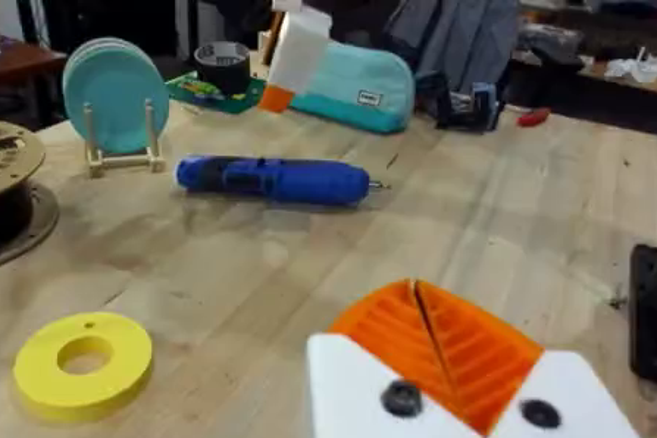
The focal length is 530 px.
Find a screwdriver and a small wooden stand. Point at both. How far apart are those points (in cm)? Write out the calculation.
Screwdriver: at (327, 182), depth ≈ 55.4 cm
Small wooden stand: at (102, 160), depth ≈ 61.0 cm
Difference across the image ≈ 25.4 cm
Depth difference = 61.0 - 55.4 = 5.6 cm
Total distance = √(difference across the image² + depth difference²) = √(25.4² + 5.6²) = 26.0 cm
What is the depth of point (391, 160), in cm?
68.7
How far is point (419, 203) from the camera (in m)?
0.598
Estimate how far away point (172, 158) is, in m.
0.658
